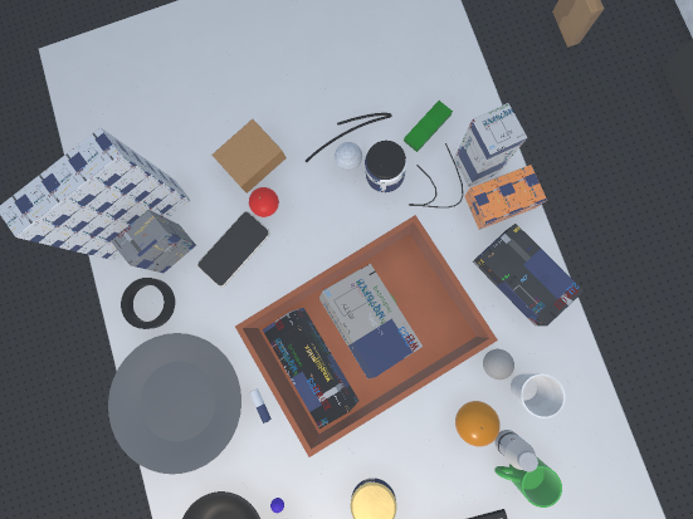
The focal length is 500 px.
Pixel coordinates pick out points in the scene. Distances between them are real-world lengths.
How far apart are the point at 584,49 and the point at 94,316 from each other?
2.16 meters

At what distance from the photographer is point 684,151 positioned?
187.1 cm

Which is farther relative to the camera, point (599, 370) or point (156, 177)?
point (599, 370)

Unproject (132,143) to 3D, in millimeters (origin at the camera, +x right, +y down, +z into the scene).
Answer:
(-464, -251, 1078)

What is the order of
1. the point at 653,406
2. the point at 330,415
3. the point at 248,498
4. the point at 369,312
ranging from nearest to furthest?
the point at 369,312, the point at 330,415, the point at 248,498, the point at 653,406

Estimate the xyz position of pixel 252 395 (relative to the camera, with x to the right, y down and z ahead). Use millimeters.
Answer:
(-184, 264, 978)

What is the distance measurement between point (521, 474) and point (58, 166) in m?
0.92

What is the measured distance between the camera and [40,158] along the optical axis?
202.9cm

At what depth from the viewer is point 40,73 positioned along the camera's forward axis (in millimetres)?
2078

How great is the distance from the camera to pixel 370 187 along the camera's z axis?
1033 millimetres

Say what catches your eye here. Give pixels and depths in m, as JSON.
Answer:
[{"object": "jar", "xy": [385, 166], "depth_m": 0.933}, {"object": "box", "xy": [91, 197], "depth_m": 0.805}, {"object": "block", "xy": [428, 126], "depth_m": 1.019}]

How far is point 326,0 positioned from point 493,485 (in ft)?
3.45

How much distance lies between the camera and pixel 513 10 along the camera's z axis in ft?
6.50

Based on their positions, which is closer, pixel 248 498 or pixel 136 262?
pixel 136 262

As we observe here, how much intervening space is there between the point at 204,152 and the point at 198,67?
197 mm

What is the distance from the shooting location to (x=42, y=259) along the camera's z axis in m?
1.98

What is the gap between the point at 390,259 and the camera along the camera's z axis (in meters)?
1.01

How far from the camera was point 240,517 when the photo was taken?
0.96 metres
